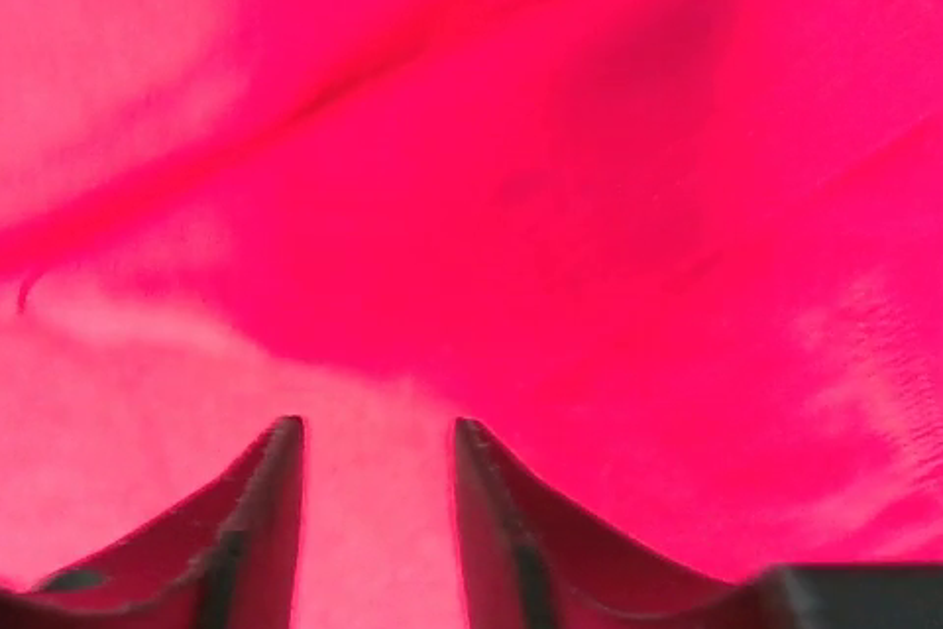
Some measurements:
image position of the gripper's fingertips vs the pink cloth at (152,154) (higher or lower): lower
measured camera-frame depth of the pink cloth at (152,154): 18.9 cm
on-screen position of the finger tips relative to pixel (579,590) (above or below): above
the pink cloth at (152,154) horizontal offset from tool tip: left 5.5 cm
